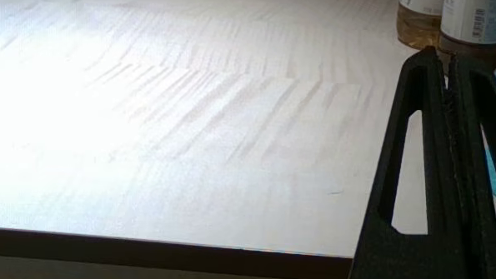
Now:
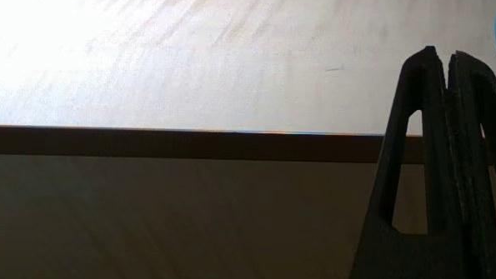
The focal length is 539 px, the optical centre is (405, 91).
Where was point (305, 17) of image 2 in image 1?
[311, 141]
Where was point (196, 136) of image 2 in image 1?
[205, 250]
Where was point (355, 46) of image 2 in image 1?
[355, 171]
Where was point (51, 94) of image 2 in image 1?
[73, 202]
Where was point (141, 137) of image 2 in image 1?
[153, 249]
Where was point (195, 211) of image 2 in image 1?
out of view
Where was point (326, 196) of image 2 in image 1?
out of view
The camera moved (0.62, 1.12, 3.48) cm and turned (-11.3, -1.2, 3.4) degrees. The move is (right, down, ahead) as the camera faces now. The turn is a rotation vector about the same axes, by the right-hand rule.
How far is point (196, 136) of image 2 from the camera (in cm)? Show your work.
Match in image 1: (205, 250)
Lens distortion: small
Corrected for the turn = (205, 250) rotated by (11.3, 1.2, -3.4) degrees = (231, 149)
Parallax in x = 231 − 196 = 35 px
Pixels from centre = 231 − 405 = -174 px
Depth = (focal length × move right − pixels from centre × move ahead) ÷ parallax = (539 × 0.62 − (-174) × 3.48) ÷ 35 = (334.18 − (-605.52)) ÷ 35 = 939.7 ÷ 35 = 26.8 cm
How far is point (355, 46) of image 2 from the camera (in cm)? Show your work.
Match in image 1: (355, 171)
Lens distortion: small
Corrected for the turn = (355, 171) rotated by (11.3, 1.2, -3.4) degrees = (368, 67)
Parallax in y = 67 − 46 = 21 px
Pixels from centre = 67 − 91 = -24 px
Depth = (focal length × move down − pixels from centre × move ahead) ÷ parallax = (539 × 1.12 − (-24) × 3.48) ÷ 21 = (603.68 − (-83.52)) ÷ 21 = 687.2 ÷ 21 = 32.7 cm
